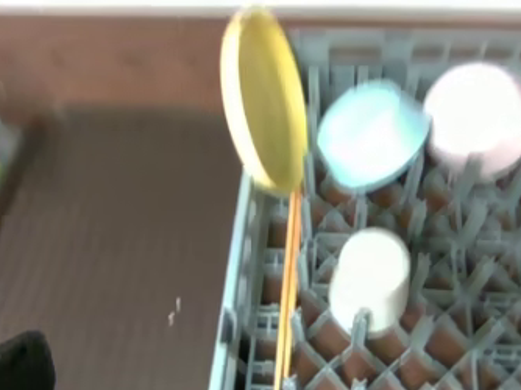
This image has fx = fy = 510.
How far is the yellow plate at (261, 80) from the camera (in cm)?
47.4
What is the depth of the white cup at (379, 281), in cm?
42.2
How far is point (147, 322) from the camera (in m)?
0.509
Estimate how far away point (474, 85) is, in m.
0.505
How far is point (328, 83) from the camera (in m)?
0.619
